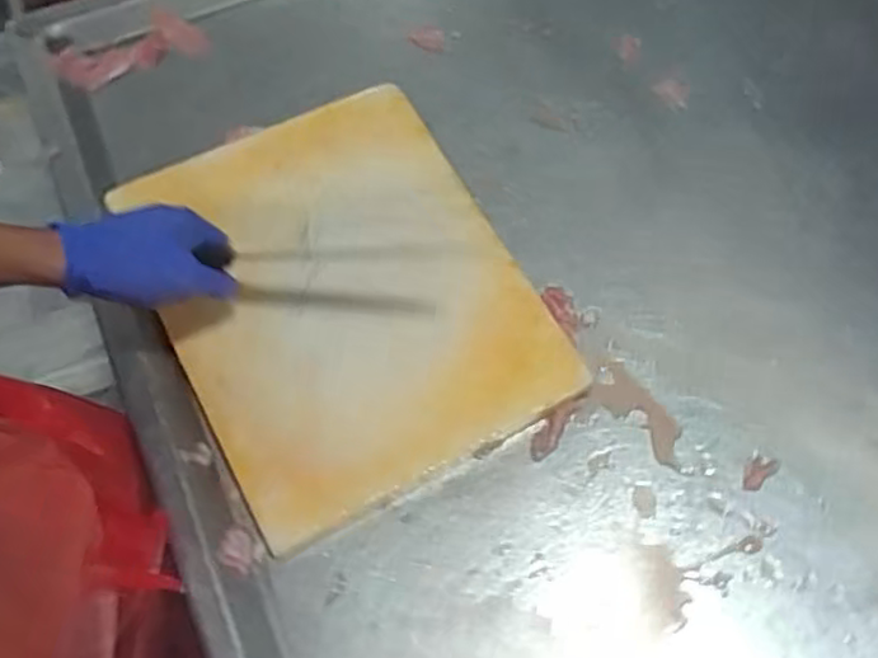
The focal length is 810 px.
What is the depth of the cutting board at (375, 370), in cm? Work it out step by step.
Edge pixels: (262, 129), (438, 478)
Real size ≈ 34.8 cm
Size in pixels = √((438 - 262)² + (478 - 129)²) = 391 px
Distance from the camera = focal length · real size / size in pixels = 810 · 34.8 / 391 = 72.1 cm
